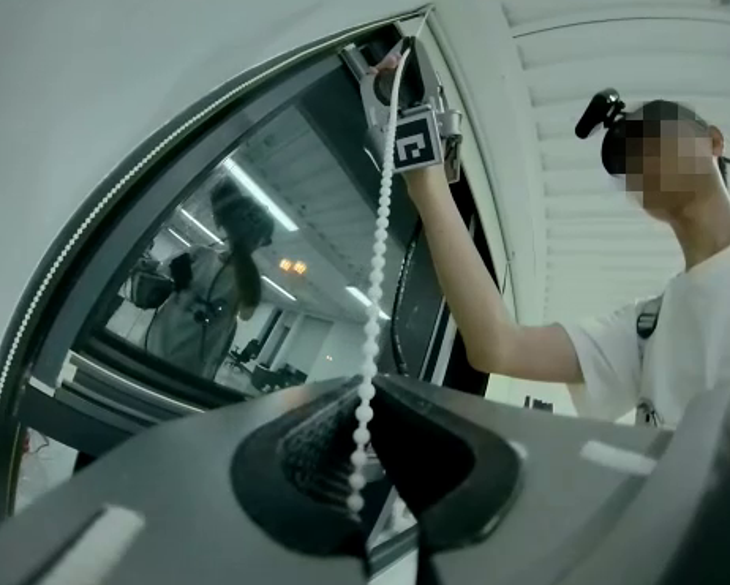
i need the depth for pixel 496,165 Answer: Approximately 109.7 cm
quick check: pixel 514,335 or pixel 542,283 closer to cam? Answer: Pixel 514,335
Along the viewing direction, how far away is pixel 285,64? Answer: Approximately 25.7 cm
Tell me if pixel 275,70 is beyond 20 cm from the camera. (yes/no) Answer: Yes
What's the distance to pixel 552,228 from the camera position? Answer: Approximately 152.2 cm
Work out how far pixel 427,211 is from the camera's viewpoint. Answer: Approximately 26.8 cm
